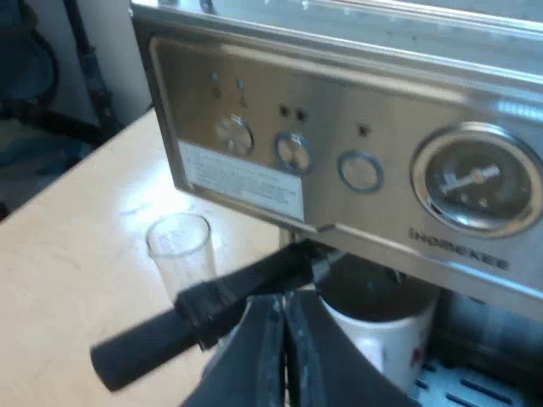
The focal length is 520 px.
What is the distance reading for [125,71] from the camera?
4.438 feet

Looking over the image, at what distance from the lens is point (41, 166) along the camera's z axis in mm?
1676

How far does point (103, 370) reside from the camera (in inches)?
9.53

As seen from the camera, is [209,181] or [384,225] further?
[209,181]

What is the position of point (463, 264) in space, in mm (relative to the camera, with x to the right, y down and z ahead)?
(75, 21, 212)

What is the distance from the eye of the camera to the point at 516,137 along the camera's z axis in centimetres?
16.9

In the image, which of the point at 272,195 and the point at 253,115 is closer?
the point at 253,115

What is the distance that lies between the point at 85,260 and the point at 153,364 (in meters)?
0.345

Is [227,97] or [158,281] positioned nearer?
[227,97]

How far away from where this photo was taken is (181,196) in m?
0.633

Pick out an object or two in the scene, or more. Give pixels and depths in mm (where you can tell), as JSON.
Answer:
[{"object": "wooden table", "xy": [76, 262], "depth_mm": 561}, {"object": "clear measuring glass", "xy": [180, 246]}, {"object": "mug", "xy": [373, 343], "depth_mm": 305}]

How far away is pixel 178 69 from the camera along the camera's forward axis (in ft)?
0.736

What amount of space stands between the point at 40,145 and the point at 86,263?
1.361m

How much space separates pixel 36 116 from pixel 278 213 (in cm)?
152.4

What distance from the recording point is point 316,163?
218 millimetres

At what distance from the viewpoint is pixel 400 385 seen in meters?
0.347

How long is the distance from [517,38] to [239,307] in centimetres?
17.0

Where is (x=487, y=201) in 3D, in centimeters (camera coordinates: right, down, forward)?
(7.6, -0.4, 19.1)
